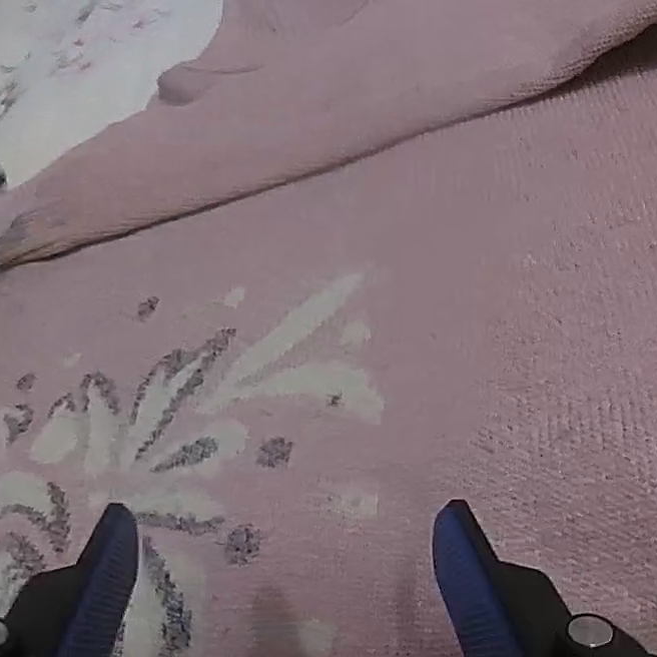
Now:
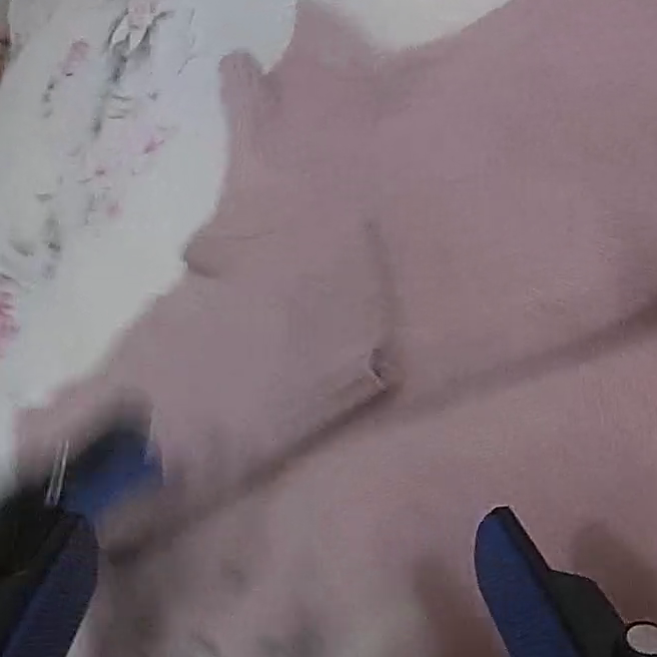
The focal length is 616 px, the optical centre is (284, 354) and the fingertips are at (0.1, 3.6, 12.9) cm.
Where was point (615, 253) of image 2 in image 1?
[551, 44]
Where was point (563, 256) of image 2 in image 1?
[508, 48]
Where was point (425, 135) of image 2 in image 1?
out of view
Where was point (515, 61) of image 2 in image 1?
out of view
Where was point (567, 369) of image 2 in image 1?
[499, 112]
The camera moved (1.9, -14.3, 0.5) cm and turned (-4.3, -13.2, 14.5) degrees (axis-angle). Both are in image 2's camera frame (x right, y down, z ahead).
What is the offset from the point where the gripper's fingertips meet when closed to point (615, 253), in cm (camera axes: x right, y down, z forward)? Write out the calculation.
Same point in image 1: (551, 44)
Lens distortion: too large to triangulate
Depth ≈ 17.3 cm
Right of the camera ≈ 10.5 cm
Down from the camera ≈ -3.2 cm
Offset = (right, down, depth) - fingertips = (10.5, -3.2, 17.3) - (0.1, 3.6, 12.9) = (10.4, -6.8, 4.4) cm
Would closing now pinch that exact spot? no
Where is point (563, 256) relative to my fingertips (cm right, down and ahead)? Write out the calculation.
Same point in image 1: (508, 48)
Lens distortion: too large to triangulate
Depth ≈ 18.9 cm
Right of the camera ≈ 9.3 cm
Down from the camera ≈ -3.3 cm
Offset = (right, down, depth) - fingertips = (9.3, -3.3, 18.9) - (0.1, 3.6, 12.9) = (9.2, -6.9, 6.0) cm
Would closing now pinch that exact spot? no
